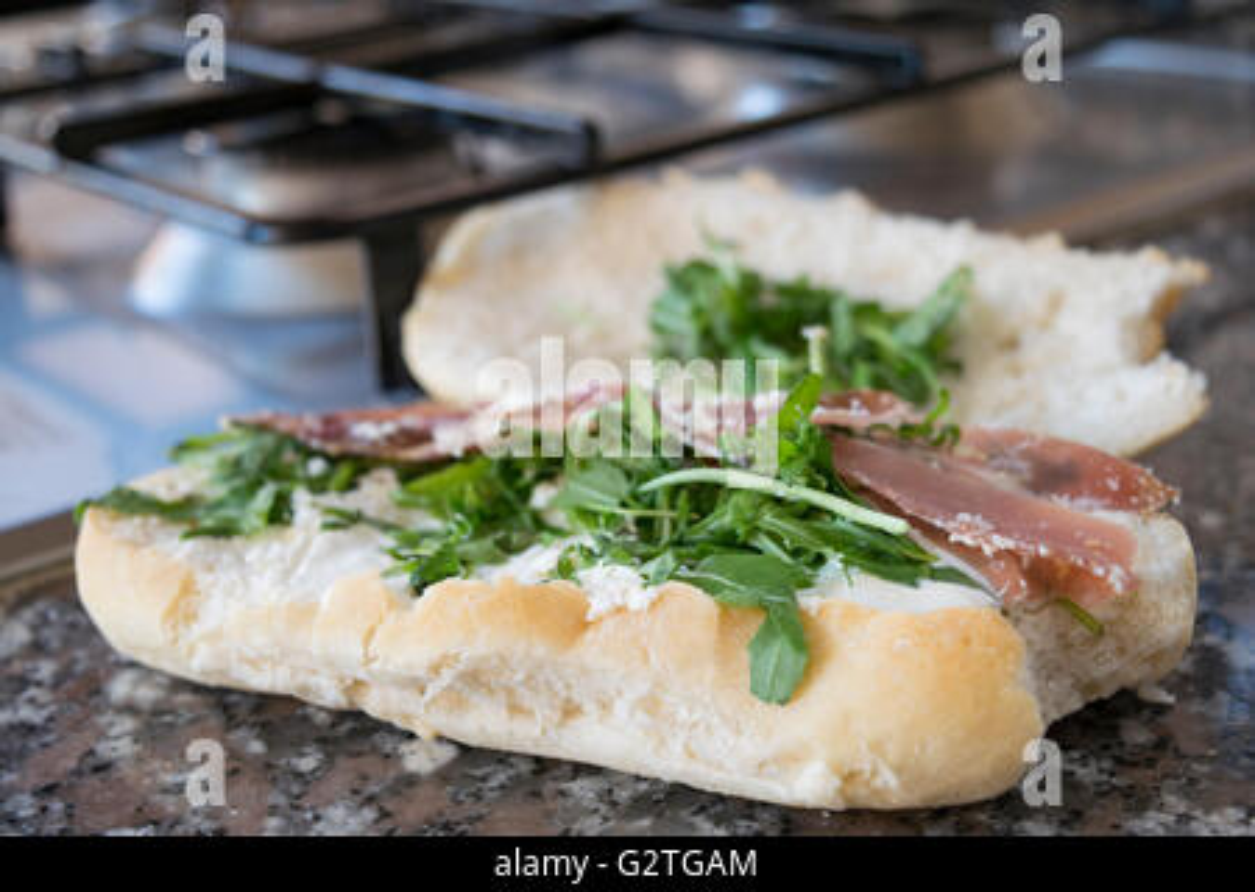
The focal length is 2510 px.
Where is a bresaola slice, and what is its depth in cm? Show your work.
Pixel: (991, 514)
Endpoints: (832, 441), (1133, 578)
Apparent size = √((1133 − 832)² + (578 − 441)²) = 331 px
Physical size ≈ 6.1 cm
Distance from the camera = focal length × physical size / apparent size = 2510 × 6.1 / 331 = 46.3 cm
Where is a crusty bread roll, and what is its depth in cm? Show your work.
Pixel: (631, 662)
Endpoints: (87, 603), (1167, 670)
Apparent size = √((1167 − 87)² + (670 − 603)²) = 1082 px
Physical size ≈ 19.8 cm
Distance from the camera = focal length × physical size / apparent size = 2510 × 19.8 / 1082 = 45.9 cm
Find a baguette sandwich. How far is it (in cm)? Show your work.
Pixel: (704, 525)
Endpoints: (85, 575), (1172, 491)
Apparent size = √((1172 − 85)² + (575 − 491)²) = 1090 px
Physical size ≈ 20.5 cm
Distance from the camera = focal length × physical size / apparent size = 2510 × 20.5 / 1090 = 47.2 cm
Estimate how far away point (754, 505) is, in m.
0.47
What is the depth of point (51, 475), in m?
0.59
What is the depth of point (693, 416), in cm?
49.1
